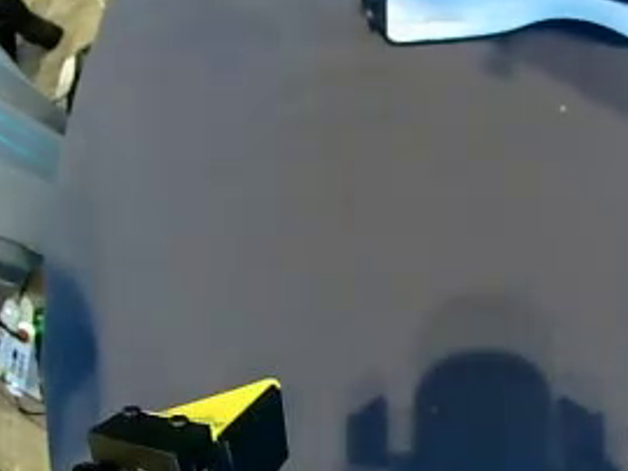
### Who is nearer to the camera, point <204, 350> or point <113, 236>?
Point <204, 350>

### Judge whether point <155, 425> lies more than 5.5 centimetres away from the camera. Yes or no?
Yes

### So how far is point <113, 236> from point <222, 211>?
9.0 centimetres

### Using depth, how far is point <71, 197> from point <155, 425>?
30.9 centimetres

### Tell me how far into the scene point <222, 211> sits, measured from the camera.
29.0 centimetres

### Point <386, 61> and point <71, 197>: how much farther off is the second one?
6.5 centimetres

